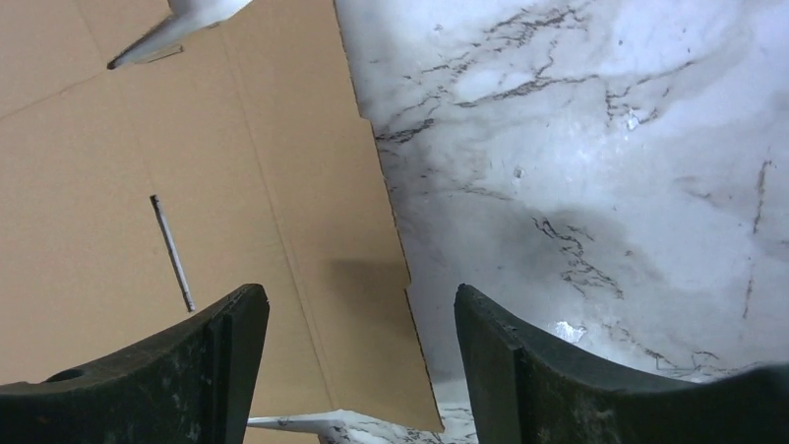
Question: Would moving the gripper right in the camera's view bring it closer to the slit at (155,201)?
Answer: No

Question: If this photo were rotated a quarter turn clockwise, which part would the cardboard at (219,128) end up in, bottom or top?
Answer: Top

Question: On which side should I place a label so it sits over the slit at (155,201), right or left?
Answer: Left

